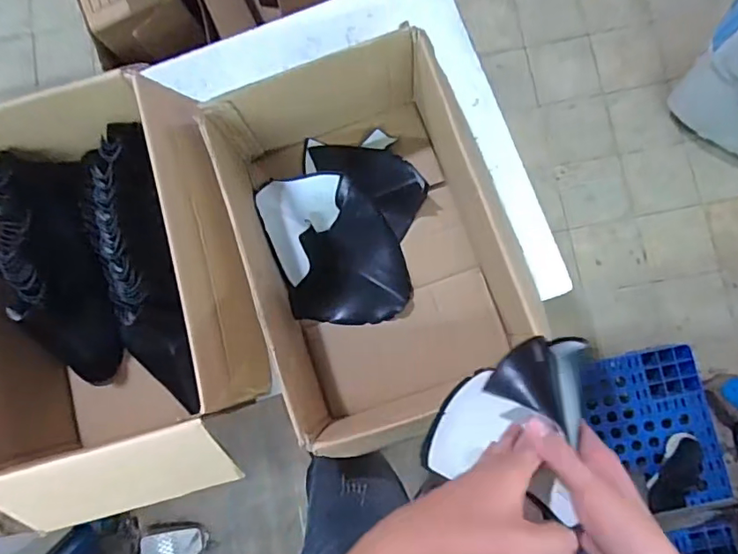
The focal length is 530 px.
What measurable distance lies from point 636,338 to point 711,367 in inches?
8.37

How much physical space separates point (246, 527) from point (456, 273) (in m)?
0.949

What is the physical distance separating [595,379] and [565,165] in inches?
25.48

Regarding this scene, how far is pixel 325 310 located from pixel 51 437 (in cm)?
44.7

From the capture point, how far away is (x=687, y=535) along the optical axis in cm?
136.9

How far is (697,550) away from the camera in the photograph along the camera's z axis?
53.25 inches

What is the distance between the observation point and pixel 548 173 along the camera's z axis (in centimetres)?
162.3

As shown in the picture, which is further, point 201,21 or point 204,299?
point 201,21

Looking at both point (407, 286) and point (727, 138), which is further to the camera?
point (727, 138)

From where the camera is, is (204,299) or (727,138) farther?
(727,138)

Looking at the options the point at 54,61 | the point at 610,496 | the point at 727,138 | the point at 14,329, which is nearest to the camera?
the point at 610,496

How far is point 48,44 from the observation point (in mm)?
1844

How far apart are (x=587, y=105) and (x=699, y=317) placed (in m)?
0.714

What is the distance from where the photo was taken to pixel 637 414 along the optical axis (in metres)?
1.418

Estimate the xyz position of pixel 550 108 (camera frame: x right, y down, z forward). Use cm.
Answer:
(57.4, -53.3, 166.2)

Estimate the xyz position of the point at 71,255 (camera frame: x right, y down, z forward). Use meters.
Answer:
(-0.435, -0.032, 0.772)

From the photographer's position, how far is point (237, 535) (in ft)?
4.407

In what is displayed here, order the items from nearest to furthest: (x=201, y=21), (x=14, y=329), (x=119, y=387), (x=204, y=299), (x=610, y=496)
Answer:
(x=610, y=496)
(x=204, y=299)
(x=14, y=329)
(x=119, y=387)
(x=201, y=21)

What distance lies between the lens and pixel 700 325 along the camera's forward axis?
152.5 centimetres

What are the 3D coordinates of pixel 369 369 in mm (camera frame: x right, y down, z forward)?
(0, 144, 824)

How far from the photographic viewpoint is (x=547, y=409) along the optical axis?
0.465m

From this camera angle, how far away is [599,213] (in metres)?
1.578

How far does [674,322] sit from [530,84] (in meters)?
0.837
